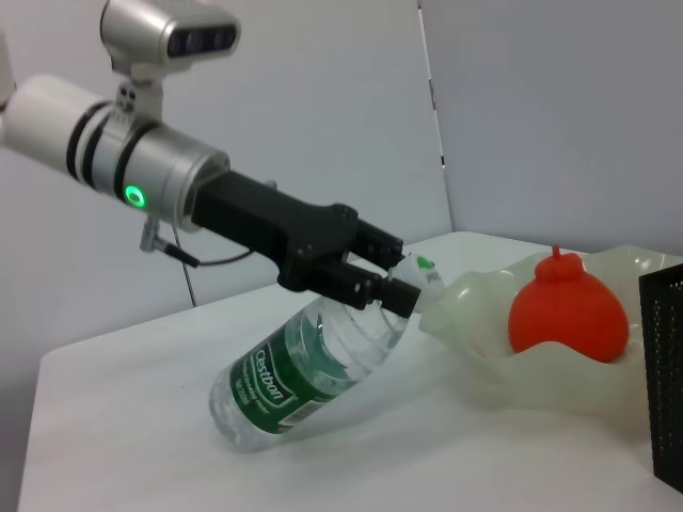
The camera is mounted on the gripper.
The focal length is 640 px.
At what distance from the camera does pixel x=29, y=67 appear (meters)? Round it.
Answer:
0.72 meters
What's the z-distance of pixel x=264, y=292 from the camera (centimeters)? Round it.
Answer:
86 centimeters
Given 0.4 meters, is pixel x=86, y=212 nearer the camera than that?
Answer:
no
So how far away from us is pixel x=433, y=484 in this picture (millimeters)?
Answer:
362 millimeters
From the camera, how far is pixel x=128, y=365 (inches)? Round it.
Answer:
27 inches
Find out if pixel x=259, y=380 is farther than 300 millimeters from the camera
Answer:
yes
